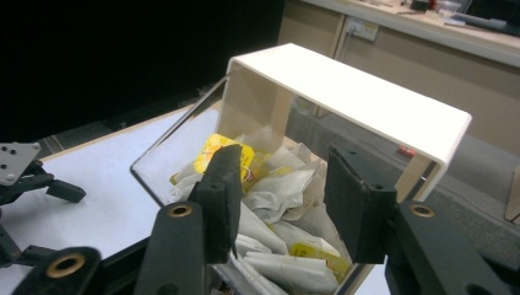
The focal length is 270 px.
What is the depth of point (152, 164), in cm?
16.7
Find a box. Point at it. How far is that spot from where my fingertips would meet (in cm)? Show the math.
Where the fingertips would meet: at (280, 163), depth: about 11.2 cm
Box: at (318, 113), depth: about 20.4 cm
Forward = object depth - fingertip depth = 20.4 - 11.2 = 9.2 cm
Right of the fingertips: about 3.6 cm
Down from the fingertips: about -3.2 cm
Distance = sqrt(forward^2 + right^2 + down^2) = sqrt(9.2^2 + 3.6^2 + (-3.2)^2) = 10.4 cm
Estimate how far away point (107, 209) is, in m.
0.36
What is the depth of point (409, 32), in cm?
124.5
